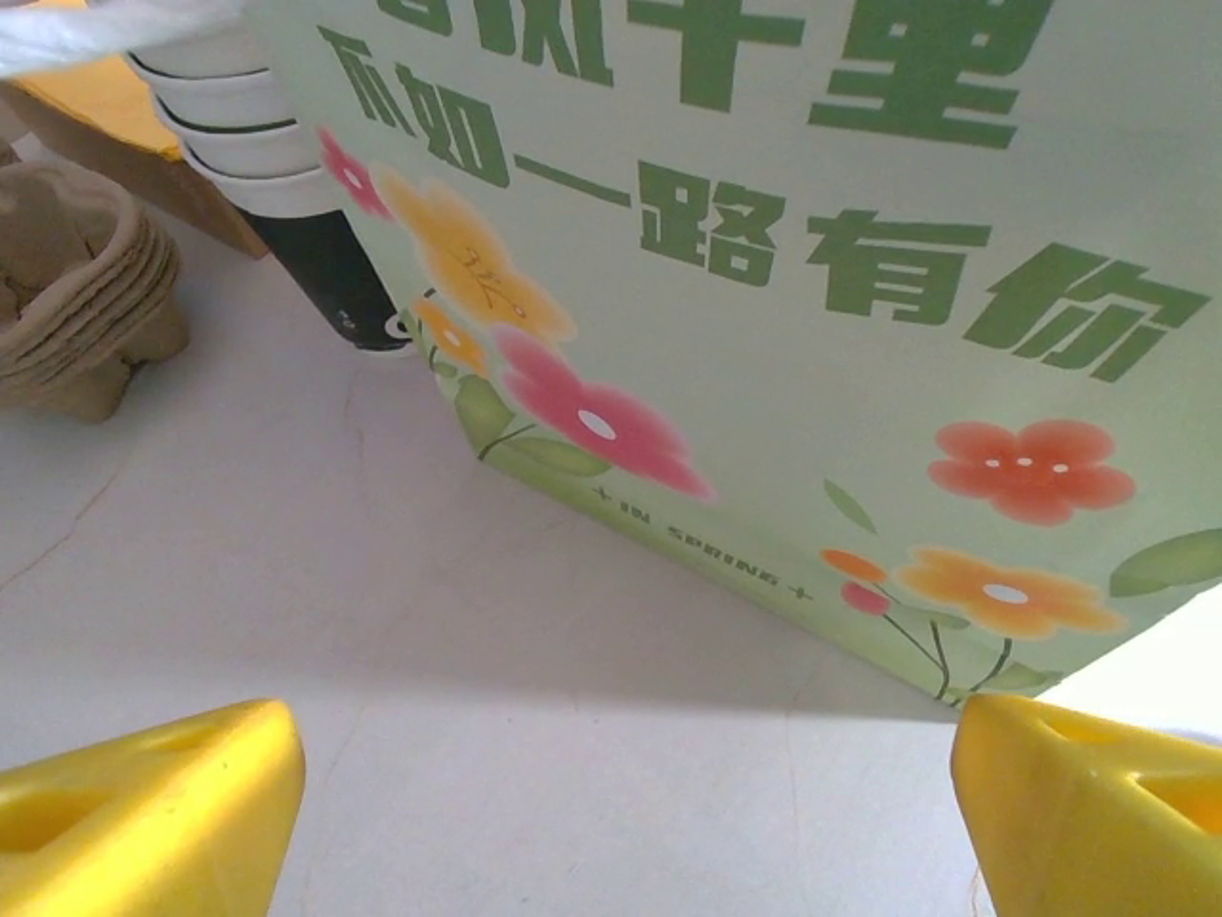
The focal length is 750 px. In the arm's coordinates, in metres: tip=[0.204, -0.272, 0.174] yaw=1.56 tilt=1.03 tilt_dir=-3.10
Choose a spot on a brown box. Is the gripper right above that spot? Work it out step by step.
Brown box: at (155, 180)
Spot straight below the gripper: (670, 859)
Gap right in the image: about -0.238 m
Gap up in the image: about 0.294 m
Image right, in the arm's axes = (cos(yaw), sin(yaw)) = (cos(1.56), sin(1.56)) = (0.011, 1.000)
Image up, in the arm's axes = (-sin(yaw), cos(yaw)) = (-1.000, 0.011)
Move = gap right * image right + gap up * image up = -0.238 * (0.011, 1.000) + 0.294 * (-1.000, 0.011) = (-0.297, -0.235) m
Target = tip + move = (0.204, -0.272) + (-0.297, -0.235) = (-0.093, -0.507) m
Length of the move = sqrt((-0.297)^2 + (-0.235)^2) = 0.379 m
Lined up (within 0.02 m)? 0.379 >= 0.02, so no
